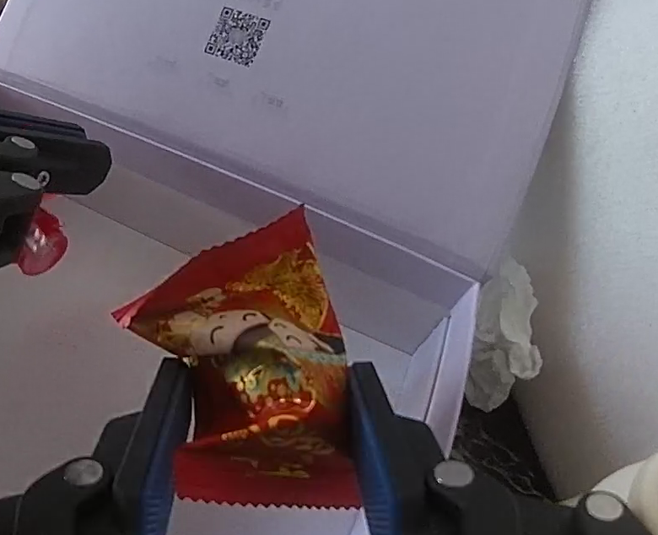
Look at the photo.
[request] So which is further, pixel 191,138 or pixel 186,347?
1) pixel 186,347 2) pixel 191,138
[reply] 2
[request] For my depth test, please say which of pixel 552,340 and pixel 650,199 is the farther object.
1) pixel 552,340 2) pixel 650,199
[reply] 1
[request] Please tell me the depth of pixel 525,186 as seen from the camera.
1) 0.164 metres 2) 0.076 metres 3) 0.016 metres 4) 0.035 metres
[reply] 1
